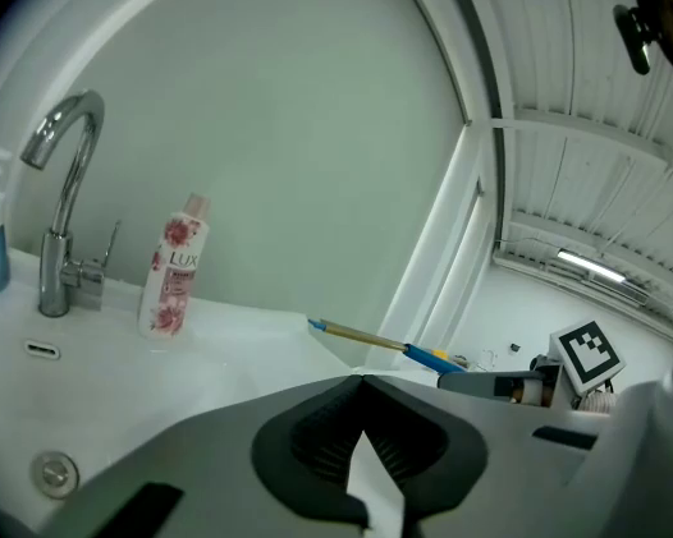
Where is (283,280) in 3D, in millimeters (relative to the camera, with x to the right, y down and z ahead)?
(-169, 35, 609)

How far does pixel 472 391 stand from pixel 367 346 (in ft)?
3.268

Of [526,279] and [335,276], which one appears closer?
[335,276]

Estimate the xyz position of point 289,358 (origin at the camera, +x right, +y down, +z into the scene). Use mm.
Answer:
(-104, 191, 389)

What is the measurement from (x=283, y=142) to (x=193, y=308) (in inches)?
18.13

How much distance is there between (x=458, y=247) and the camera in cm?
176.4

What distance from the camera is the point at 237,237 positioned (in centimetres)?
48.2

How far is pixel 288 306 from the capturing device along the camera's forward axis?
64.5 cm

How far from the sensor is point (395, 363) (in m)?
1.076

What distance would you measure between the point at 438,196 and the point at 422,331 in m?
1.298

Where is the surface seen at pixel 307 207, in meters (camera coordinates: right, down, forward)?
(-0.091, -0.191, 0.592)

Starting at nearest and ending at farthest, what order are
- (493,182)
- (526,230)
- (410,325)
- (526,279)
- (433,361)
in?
1. (433,361)
2. (410,325)
3. (493,182)
4. (526,230)
5. (526,279)

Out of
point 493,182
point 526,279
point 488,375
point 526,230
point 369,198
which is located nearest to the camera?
point 488,375

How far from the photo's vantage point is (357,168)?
26.35 inches

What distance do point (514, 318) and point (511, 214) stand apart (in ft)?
5.864

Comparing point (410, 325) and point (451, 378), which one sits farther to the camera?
point (410, 325)

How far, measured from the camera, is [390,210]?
86.5 cm

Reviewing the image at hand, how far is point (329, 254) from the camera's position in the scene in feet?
2.313

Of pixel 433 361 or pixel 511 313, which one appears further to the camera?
pixel 511 313

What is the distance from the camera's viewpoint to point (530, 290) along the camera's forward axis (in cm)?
235.3

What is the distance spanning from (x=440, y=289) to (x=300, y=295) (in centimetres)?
160.9

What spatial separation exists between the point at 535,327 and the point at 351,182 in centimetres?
377.4

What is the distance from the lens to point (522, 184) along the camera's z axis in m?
1.559
